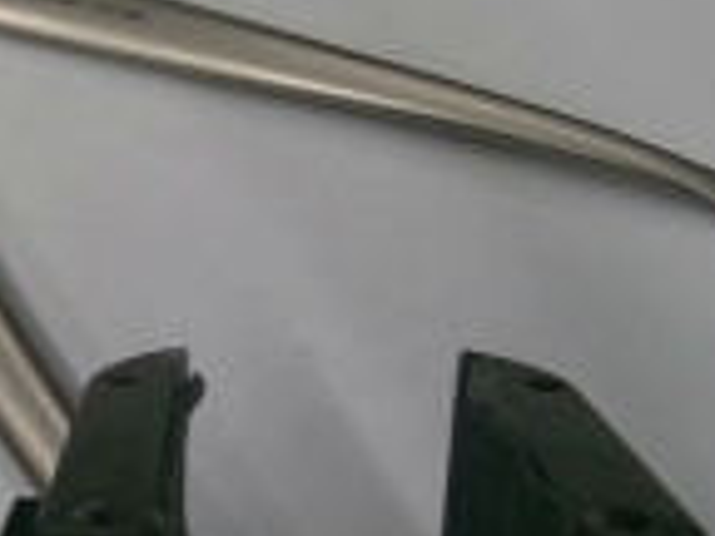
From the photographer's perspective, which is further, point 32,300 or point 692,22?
point 692,22

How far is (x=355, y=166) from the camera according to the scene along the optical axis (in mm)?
161

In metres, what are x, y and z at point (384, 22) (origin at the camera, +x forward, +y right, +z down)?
(0.171, 0.003, -0.037)

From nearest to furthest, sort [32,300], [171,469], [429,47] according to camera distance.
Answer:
[171,469] < [32,300] < [429,47]

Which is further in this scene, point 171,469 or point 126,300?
point 126,300

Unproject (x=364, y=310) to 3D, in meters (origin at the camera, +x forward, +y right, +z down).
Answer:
(0.153, 0.001, 0.006)

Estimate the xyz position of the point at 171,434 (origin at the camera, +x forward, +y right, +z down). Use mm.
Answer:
(85, -15, 13)

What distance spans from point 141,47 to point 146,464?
98 mm

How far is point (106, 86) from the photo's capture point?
163mm

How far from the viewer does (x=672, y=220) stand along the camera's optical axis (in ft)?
0.532

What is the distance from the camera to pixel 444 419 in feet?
0.485

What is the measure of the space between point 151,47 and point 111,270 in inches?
1.40

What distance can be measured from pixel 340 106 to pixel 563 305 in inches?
1.70

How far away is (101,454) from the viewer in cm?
8.1

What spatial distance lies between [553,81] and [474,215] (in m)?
0.026

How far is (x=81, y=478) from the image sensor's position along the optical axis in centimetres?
7.7

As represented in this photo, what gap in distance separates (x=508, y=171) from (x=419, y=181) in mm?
13

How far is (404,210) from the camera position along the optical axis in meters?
0.159

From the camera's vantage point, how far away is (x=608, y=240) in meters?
0.160

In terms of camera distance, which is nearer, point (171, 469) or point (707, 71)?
point (171, 469)

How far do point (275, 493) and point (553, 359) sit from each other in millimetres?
42

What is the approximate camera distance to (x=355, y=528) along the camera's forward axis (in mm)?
141

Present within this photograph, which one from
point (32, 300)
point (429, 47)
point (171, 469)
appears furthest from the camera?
point (429, 47)
